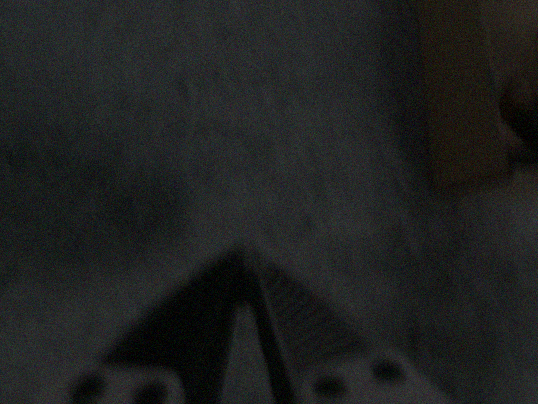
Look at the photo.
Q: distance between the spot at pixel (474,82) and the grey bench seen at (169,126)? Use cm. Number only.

14.3

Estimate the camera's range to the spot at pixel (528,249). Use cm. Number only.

20.7

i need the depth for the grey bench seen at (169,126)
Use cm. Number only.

18.1

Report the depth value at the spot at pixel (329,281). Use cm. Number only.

18.2

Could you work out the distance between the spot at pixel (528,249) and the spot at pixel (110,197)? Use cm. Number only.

21.7

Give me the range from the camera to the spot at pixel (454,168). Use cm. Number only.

18.6

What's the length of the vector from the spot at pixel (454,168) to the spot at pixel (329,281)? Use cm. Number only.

8.2

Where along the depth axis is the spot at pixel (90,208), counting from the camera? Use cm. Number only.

16.6

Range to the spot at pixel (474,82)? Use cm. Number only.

17.5

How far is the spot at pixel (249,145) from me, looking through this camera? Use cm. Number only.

18.7

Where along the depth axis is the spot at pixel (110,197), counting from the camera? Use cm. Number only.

16.9

